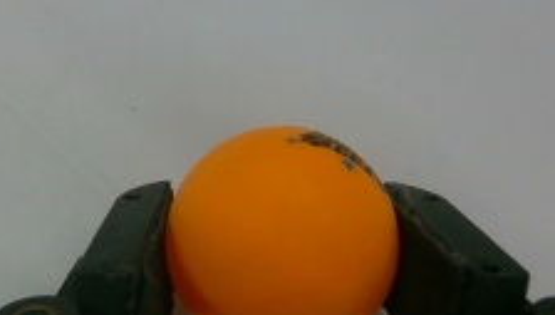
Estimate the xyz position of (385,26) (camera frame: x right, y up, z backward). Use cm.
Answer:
(2.9, 3.6, -15.3)

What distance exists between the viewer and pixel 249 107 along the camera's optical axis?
0.135 metres

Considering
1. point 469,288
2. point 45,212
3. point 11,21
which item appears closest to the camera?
point 469,288

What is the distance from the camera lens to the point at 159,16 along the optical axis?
14.5cm

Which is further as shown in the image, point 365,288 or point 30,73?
point 30,73

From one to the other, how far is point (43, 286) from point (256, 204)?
62mm

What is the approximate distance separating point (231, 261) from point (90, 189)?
2.48 inches

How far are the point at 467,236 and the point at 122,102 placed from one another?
0.289 ft

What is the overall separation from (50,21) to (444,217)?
11.2cm

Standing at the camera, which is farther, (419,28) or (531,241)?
(419,28)

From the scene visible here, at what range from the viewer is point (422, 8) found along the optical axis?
15.8cm

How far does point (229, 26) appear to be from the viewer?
0.146 meters

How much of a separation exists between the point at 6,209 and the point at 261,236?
7.4 cm

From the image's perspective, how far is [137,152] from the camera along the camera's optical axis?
4.92 inches

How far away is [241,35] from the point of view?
14.5 centimetres

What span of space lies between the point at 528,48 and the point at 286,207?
0.377 ft

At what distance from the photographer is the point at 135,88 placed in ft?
0.438

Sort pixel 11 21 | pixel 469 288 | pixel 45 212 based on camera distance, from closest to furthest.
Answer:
pixel 469 288, pixel 45 212, pixel 11 21

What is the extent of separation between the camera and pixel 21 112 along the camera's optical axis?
0.413ft

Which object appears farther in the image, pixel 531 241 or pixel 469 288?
pixel 531 241

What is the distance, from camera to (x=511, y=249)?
4.94 inches

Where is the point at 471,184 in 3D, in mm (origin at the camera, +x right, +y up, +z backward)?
(46, -7, -132)

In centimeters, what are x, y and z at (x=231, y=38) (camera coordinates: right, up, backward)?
(-1.2, 3.1, -14.4)
